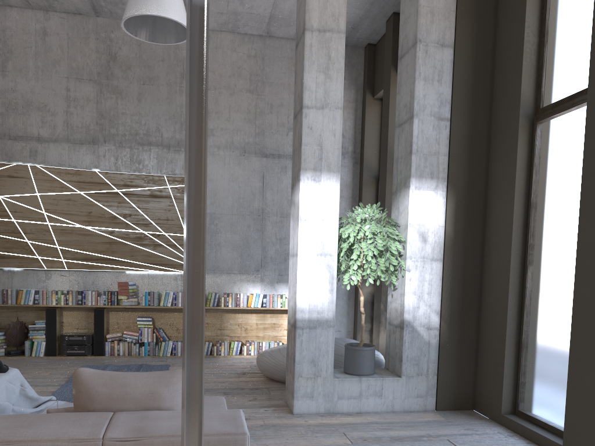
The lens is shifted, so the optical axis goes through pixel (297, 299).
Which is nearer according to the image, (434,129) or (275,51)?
(434,129)

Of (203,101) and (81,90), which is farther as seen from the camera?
(81,90)

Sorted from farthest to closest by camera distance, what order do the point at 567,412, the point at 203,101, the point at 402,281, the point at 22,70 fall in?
the point at 22,70
the point at 402,281
the point at 567,412
the point at 203,101

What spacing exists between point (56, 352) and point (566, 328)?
22.3 ft

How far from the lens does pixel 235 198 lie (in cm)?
824

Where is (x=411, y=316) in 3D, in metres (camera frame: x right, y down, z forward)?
(1.19, 0.17, 5.32)

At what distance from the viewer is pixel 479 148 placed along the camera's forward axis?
17.4 ft

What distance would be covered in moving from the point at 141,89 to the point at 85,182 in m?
1.66

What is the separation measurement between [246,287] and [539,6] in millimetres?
5406

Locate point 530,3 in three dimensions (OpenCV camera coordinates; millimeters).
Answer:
(2181, -2769, 4764)

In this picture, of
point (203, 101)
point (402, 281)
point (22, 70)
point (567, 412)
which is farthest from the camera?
point (22, 70)

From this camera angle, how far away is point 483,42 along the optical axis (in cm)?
523

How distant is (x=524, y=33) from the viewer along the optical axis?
4.78m

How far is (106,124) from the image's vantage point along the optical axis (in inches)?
306

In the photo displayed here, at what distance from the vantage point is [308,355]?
5152mm

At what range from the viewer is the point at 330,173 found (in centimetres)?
505

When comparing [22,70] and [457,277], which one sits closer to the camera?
[457,277]

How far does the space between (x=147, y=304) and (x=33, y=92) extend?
3.55m

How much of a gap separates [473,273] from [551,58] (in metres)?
2.13

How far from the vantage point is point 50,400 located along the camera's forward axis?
521 cm

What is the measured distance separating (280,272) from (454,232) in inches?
145

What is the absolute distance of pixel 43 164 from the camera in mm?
7664

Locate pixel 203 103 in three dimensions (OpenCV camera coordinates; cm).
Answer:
(-28, -59, 154)
